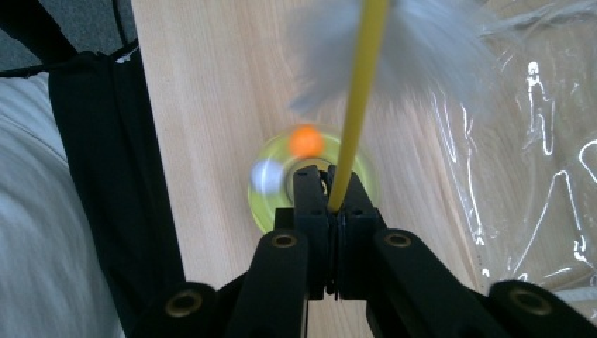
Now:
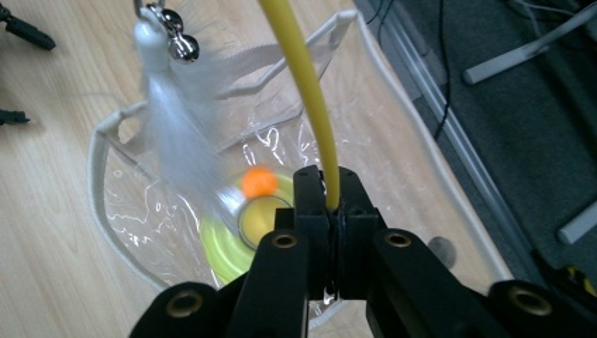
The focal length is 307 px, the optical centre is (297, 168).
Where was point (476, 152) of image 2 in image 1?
out of view
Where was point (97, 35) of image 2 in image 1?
out of view
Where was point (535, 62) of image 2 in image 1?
out of view
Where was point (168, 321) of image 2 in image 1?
on the gripper
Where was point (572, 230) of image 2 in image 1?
out of view
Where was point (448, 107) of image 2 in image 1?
out of view
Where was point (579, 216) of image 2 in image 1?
out of view
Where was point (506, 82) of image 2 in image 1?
out of view
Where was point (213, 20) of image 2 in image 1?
out of view
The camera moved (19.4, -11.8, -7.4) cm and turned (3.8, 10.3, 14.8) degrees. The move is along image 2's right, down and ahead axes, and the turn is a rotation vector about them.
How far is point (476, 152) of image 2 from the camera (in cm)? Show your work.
In image 1: out of view, so can't triangulate
Depth by eye ≈ 132.8 cm
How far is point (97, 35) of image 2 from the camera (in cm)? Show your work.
In image 1: out of view, so can't triangulate
Depth by eye ≈ 38.0 cm
